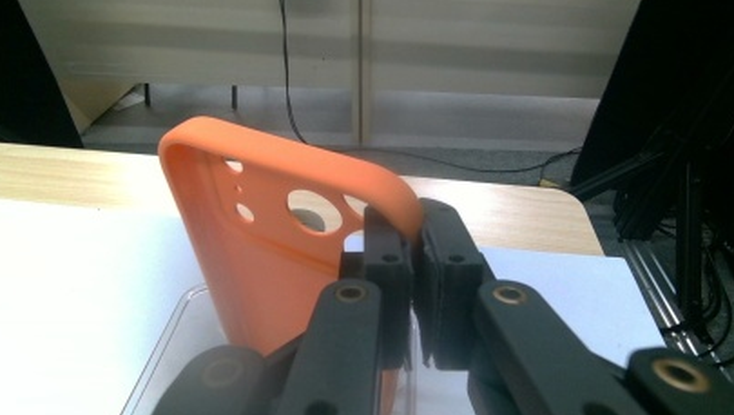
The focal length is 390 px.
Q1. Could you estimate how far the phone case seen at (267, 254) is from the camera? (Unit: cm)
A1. 13.4 cm.

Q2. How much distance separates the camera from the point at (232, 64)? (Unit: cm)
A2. 134.5 cm.

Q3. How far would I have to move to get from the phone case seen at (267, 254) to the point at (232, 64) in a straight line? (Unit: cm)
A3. 137.9 cm.

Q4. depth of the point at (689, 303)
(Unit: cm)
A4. 98.3 cm.

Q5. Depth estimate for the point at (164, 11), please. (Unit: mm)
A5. 1245 mm.

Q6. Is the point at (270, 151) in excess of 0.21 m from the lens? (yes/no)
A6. No.

